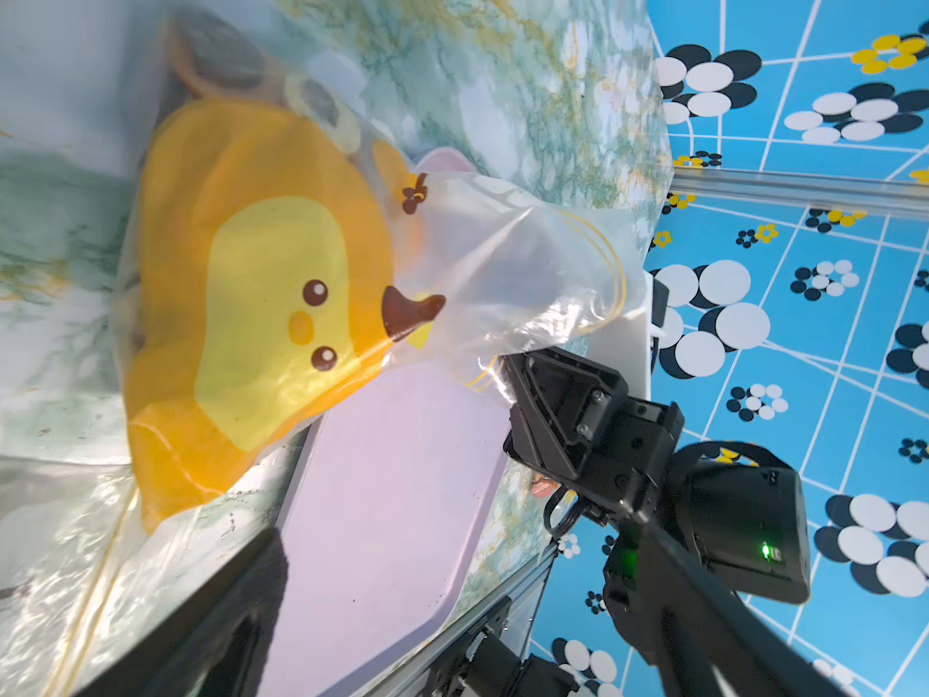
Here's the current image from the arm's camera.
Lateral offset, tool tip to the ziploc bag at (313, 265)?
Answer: Left: 4.3 cm.
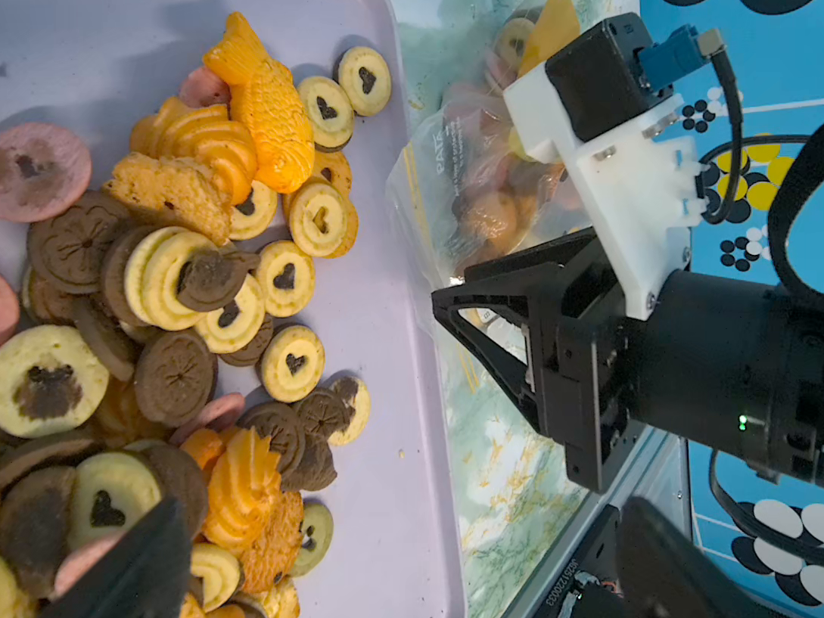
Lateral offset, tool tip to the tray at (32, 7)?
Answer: Left: 11.3 cm.
